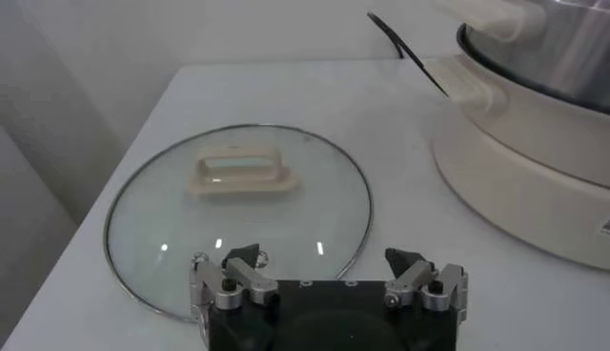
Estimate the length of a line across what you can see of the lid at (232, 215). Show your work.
Actual size ≈ 26.8 cm
Edge pixels: (106, 252), (364, 178)
Apparent size = √((364 - 106)² + (252 - 178)²) = 268 px
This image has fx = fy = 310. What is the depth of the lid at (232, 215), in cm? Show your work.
Depth = focal length · actual size / apparent size = 310 · 26.8 / 268 = 31.0 cm
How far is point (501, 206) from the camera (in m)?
0.289
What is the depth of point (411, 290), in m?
0.147
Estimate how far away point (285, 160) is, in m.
0.377
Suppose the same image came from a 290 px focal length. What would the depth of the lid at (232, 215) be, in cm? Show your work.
Depth = focal length · actual size / apparent size = 290 · 26.8 / 268 = 29.0 cm
